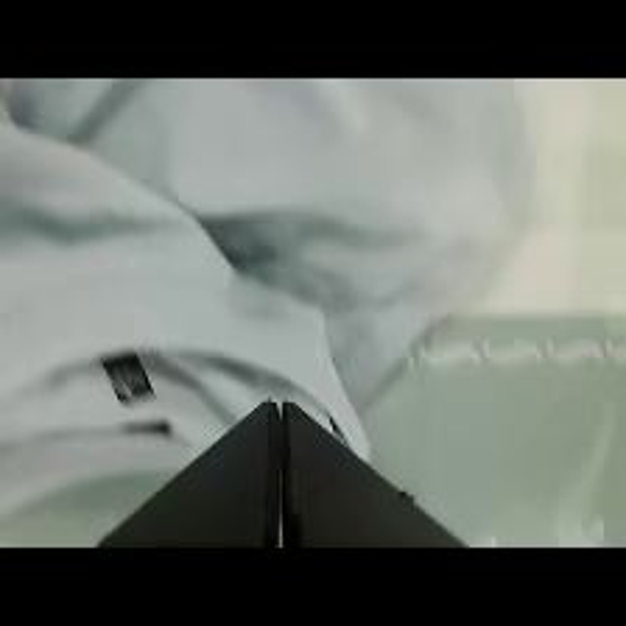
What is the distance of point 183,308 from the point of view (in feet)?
0.945

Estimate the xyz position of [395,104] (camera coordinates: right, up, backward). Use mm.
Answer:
(45, 96, -293)

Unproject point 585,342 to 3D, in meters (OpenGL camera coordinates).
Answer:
(0.148, -0.009, -0.339)

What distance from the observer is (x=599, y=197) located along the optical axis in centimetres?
32.6

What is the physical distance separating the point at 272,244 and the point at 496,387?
13.3cm

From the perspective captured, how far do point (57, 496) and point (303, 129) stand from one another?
189 mm

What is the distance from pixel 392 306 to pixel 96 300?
0.132 metres

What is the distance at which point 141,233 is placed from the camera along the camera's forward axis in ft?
0.911

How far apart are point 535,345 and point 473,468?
6.8cm

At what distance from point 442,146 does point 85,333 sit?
0.177 meters

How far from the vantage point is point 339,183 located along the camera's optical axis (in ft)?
0.965

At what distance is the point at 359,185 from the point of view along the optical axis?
0.972 ft

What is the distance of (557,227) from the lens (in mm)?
324

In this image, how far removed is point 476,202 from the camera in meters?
0.311

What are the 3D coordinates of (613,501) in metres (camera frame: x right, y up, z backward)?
(0.171, -0.095, -0.357)

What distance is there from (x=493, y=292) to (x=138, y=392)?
0.564ft

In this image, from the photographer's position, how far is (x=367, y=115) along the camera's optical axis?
29.1cm

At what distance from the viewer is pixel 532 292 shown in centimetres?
32.7
